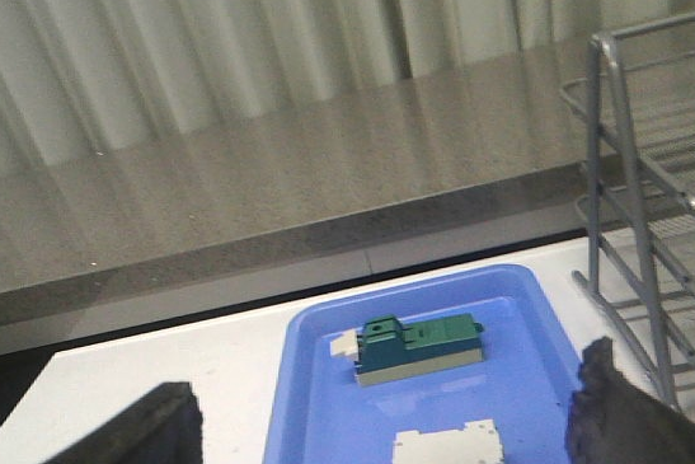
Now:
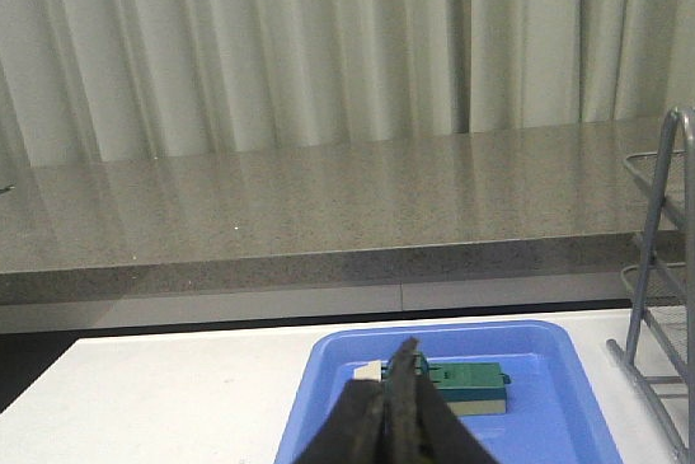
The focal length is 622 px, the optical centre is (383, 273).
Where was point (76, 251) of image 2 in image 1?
[34, 266]
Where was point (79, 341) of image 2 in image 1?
[56, 355]
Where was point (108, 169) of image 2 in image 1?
[54, 173]
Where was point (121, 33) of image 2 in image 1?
[37, 29]
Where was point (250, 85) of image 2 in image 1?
[182, 63]
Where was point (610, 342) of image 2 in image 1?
[574, 273]
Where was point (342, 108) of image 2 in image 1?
[280, 72]
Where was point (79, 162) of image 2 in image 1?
[21, 169]
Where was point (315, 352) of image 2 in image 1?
[291, 331]
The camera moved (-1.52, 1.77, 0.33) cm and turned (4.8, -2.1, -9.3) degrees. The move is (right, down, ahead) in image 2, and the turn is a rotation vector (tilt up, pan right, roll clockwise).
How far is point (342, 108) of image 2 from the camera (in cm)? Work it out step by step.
Same point in image 1: (280, 72)
Lens distortion: small
Corrected for the turn = (280, 72) rotated by (-4.8, 2.1, 9.3) degrees = (334, 117)
Disparity in y = 117 − 108 = 9 px, too small to triangulate
Depth ≈ 126.6 cm
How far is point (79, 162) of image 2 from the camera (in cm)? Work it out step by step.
Same point in image 1: (21, 169)
Lens distortion: small
Corrected for the turn = (21, 169) rotated by (-4.8, 2.1, 9.3) degrees = (72, 170)
Disparity in y = 170 − 162 = 8 px, too small to triangulate
Depth ≈ 137.7 cm
